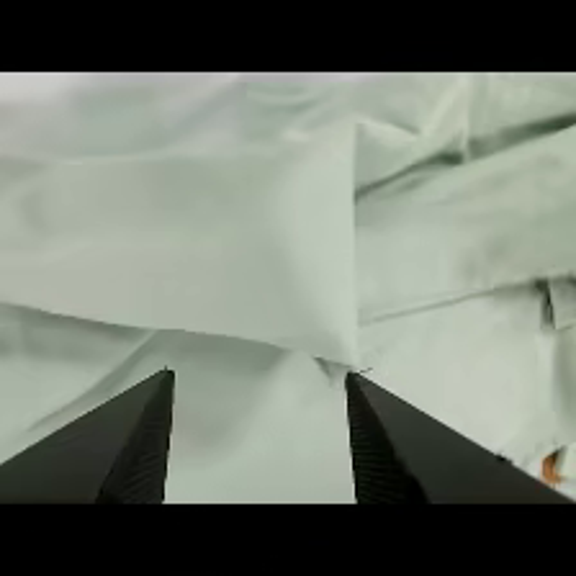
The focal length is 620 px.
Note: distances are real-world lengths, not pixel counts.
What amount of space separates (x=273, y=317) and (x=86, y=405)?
102mm

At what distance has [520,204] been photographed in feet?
1.285

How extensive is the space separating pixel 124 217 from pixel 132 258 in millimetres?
19

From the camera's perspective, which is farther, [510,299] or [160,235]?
[510,299]

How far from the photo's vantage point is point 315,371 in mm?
347

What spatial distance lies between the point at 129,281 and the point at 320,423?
14.3cm

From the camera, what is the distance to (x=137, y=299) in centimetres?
28.7

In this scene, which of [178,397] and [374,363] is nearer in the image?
[178,397]

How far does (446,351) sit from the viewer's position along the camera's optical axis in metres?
0.393

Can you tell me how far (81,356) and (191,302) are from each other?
0.187ft

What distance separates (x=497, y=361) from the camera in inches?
16.44

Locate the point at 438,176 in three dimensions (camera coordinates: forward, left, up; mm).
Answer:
(355, -98, 70)

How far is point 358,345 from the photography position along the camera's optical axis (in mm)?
358

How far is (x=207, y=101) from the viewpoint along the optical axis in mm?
282

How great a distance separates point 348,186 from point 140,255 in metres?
0.118

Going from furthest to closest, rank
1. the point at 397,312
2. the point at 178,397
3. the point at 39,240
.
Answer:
the point at 397,312 → the point at 178,397 → the point at 39,240

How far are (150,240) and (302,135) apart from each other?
93mm

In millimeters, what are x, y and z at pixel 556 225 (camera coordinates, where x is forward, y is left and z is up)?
(412, -193, 49)

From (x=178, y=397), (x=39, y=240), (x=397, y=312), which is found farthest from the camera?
(x=397, y=312)

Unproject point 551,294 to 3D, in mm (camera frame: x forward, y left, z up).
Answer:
(427, -196, 2)

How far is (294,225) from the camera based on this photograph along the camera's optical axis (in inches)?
12.44

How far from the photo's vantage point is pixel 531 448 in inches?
17.85
